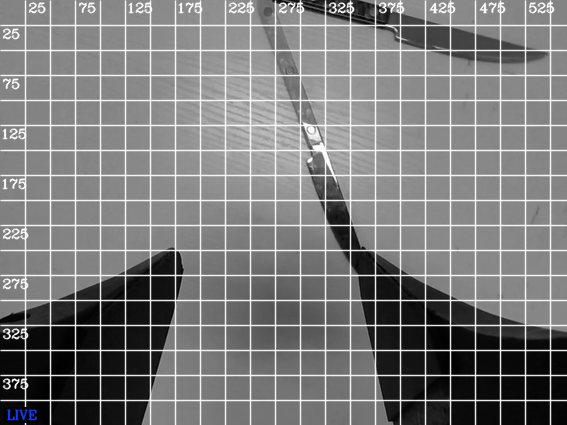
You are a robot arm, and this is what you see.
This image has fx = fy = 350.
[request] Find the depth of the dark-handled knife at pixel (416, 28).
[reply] Approximately 25.4 cm.
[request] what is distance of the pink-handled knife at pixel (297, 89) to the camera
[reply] Somewhere near 25.9 cm.
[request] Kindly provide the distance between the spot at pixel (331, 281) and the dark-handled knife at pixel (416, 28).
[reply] The distance is about 20.1 cm.
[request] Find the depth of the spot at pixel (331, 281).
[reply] Roughly 27.5 cm.
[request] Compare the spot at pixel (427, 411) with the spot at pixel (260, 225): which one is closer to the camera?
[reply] The spot at pixel (427, 411).
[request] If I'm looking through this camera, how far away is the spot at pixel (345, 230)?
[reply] 27.0 cm from the camera.
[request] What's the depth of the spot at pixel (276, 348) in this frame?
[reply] About 28.2 cm.
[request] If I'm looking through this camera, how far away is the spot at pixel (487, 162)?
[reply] 26.4 cm.
